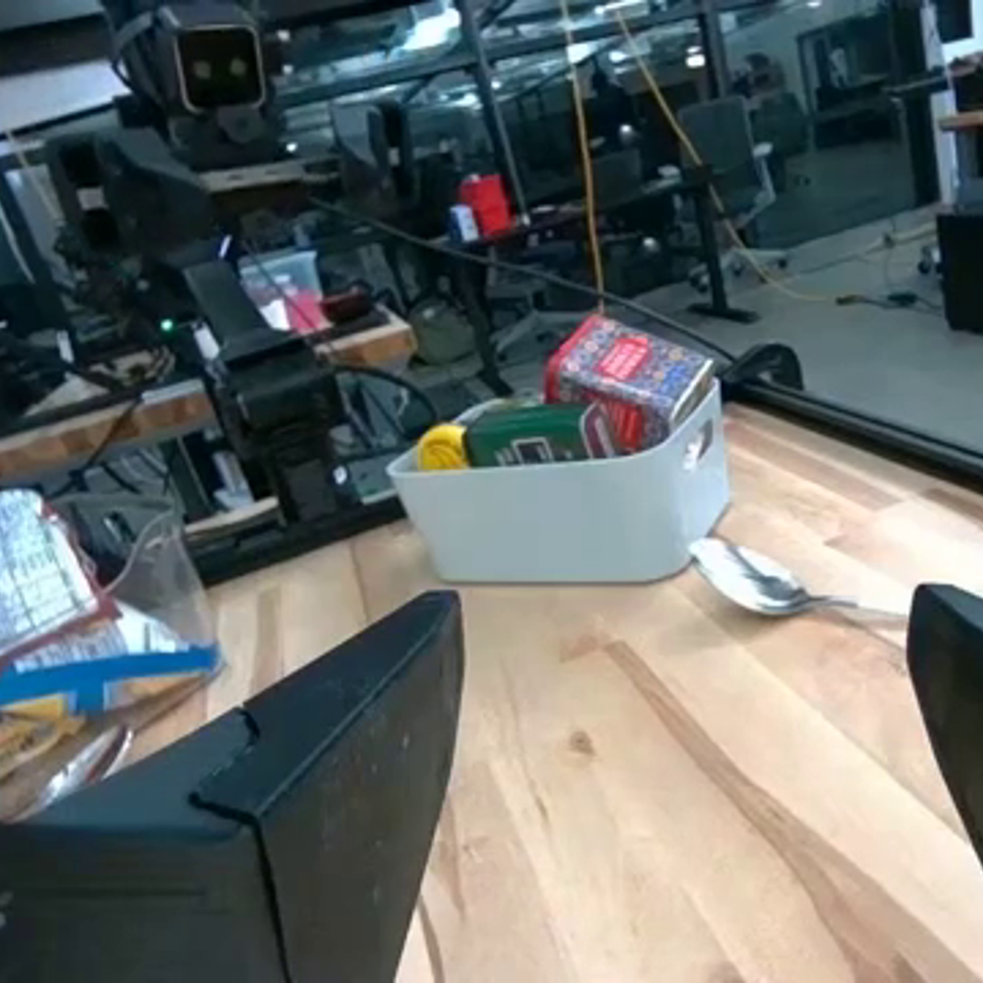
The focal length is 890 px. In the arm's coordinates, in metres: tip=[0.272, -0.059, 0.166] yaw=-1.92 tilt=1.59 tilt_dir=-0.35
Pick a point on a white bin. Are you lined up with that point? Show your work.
White bin: at (561, 511)
Where the gripper would land if it went straight down: below the image
Offset right in the image ≈ -0.082 m
Offset up in the image ≈ 0.388 m
Image right, in the arm's axes = (cos(yaw), sin(yaw)) = (cos(-1.92), sin(-1.92)) = (-0.342, -0.940)
Image up, in the arm's axes = (-sin(yaw), cos(yaw)) = (0.940, -0.342)
Move = offset right · image right + offset up · image up = -0.082 · (-0.342, -0.940) + 0.388 · (0.940, -0.342) = (0.393, -0.056) m
Target = tip + move = (0.272, -0.059) + (0.393, -0.056) = (0.665, -0.115) m
Distance to move = √(0.393² + (-0.056)²) = 0.397 m
Lined up (within 0.02 m)? 0.397 ≥ 0.02, so no
